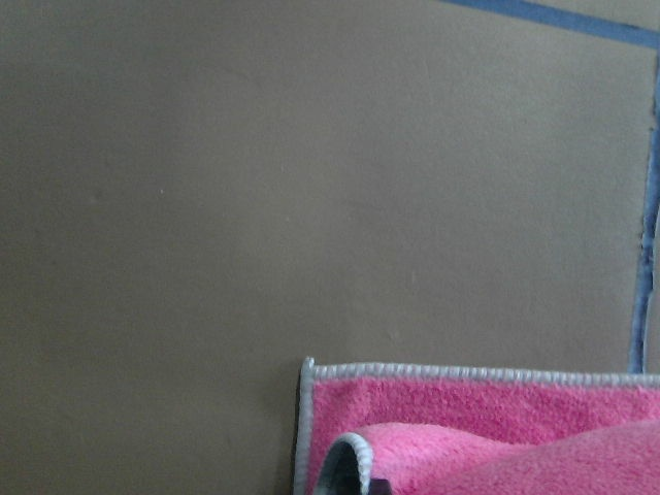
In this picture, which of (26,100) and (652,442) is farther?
(26,100)

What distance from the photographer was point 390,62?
25.2cm

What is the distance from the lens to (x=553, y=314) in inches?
9.58

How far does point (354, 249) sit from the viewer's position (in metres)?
0.240

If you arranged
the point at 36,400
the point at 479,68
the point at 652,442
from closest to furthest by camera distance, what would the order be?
the point at 652,442 → the point at 36,400 → the point at 479,68

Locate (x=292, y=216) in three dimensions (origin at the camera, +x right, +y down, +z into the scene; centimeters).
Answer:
(-1.9, -1.7, 24.0)

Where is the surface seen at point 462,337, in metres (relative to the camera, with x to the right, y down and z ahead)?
(0.066, 0.043, 0.239)

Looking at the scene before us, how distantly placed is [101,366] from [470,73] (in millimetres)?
237

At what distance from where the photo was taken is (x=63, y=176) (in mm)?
235

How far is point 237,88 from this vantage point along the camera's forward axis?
24.5 cm

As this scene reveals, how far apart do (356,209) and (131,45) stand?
0.142 meters

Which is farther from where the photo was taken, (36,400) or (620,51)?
(620,51)

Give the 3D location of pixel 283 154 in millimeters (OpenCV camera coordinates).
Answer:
(-24, -49, 243)

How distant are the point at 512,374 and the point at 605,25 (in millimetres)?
196

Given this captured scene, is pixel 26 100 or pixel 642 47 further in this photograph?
pixel 642 47

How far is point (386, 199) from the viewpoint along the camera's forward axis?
0.800ft

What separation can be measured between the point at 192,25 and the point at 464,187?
6.45 inches

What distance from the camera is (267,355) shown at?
23.2 centimetres

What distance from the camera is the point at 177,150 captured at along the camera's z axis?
24.0cm

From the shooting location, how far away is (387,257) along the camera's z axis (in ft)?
0.790

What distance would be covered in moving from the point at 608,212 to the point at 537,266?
0.049 metres

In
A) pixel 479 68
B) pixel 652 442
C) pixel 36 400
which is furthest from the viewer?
pixel 479 68

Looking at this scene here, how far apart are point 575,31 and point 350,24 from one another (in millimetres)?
123
